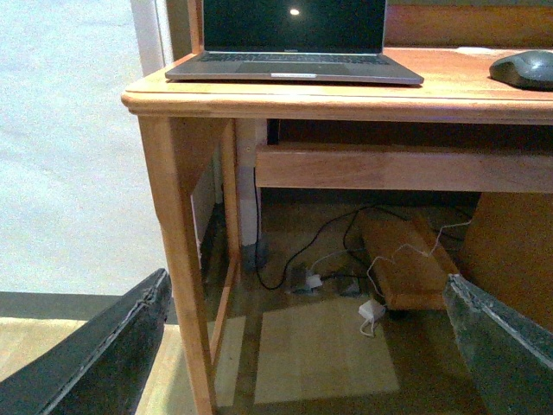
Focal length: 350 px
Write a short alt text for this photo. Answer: A laptop sits open on a wooden desk with tangled cables on the floor underneath.
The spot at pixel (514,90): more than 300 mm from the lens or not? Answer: Yes
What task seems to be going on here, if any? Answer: Unclear; nothing is being gripped
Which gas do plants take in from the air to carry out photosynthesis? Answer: Carbon dioxide
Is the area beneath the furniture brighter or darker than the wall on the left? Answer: Darker
